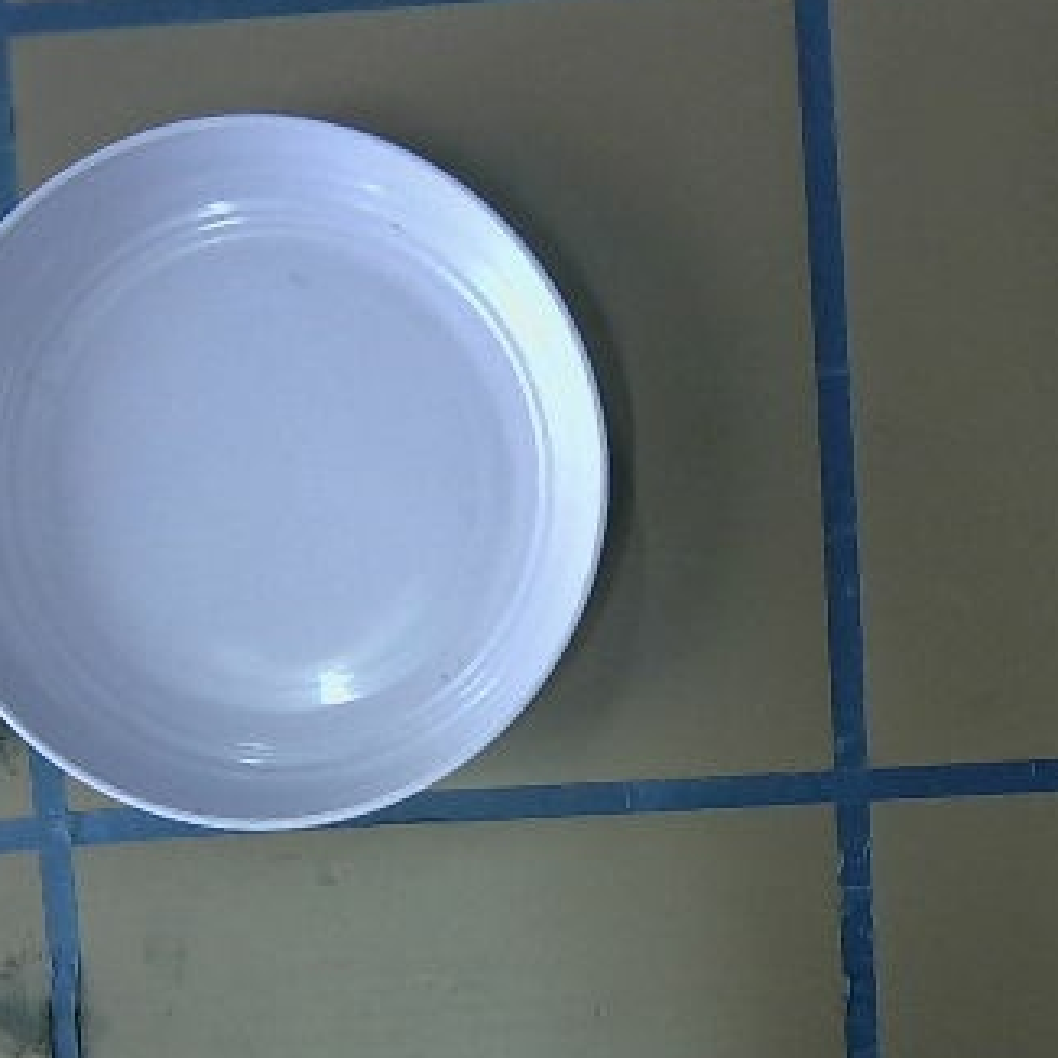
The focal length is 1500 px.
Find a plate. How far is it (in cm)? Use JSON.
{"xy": [258, 430], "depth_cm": 44.1}
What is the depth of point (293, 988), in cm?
45.3
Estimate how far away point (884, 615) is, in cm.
44.1
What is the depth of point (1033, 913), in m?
0.445
